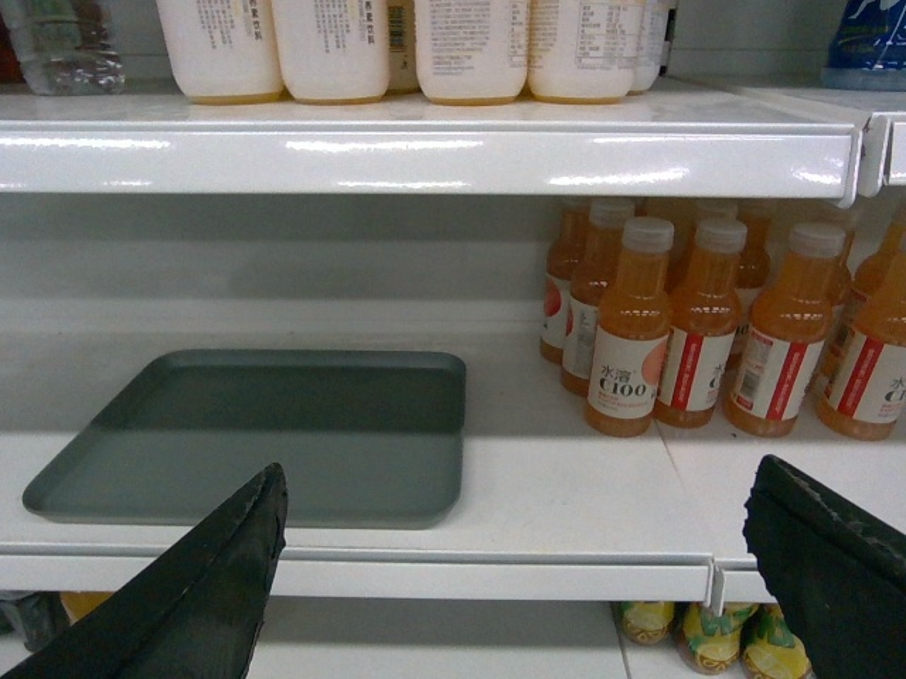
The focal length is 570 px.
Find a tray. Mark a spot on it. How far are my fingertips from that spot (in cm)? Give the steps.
Where the fingertips would meet: at (512, 478), depth ≈ 10.1 cm
Tray: at (388, 453), depth ≈ 50.2 cm
Ahead = object depth - fingertip depth = 50.2 - 10.1 = 40.1 cm
Right of the fingertips ≈ -7.4 cm
Down from the fingertips ≈ 6.9 cm
Straight-line distance = √(ahead² + right² + down²) = √(40.1² + (-7.4)² + 6.9²) = 41.4 cm
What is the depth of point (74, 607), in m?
0.562
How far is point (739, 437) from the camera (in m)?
0.529
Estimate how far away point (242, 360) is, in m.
0.641
